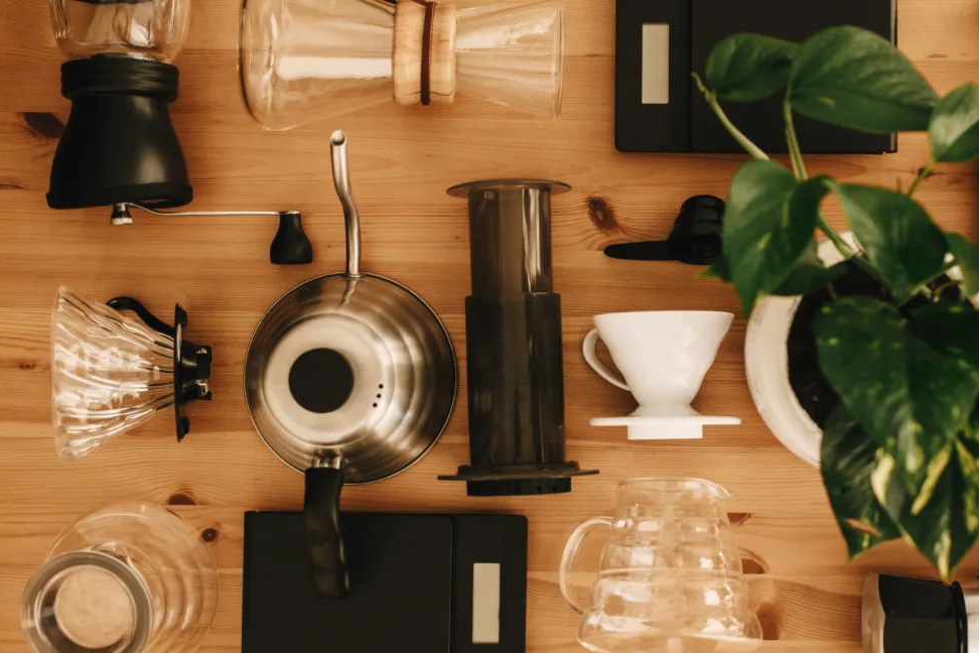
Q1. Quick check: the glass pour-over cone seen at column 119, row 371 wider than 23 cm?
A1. No.

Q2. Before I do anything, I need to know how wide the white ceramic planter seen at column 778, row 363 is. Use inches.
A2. 5.7

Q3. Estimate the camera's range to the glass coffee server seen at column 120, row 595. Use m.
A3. 0.728

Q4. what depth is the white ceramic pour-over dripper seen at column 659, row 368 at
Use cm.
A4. 73.2

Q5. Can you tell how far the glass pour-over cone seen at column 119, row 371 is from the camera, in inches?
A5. 30.0

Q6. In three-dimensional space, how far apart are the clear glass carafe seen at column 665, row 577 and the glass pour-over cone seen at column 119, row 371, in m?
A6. 0.387

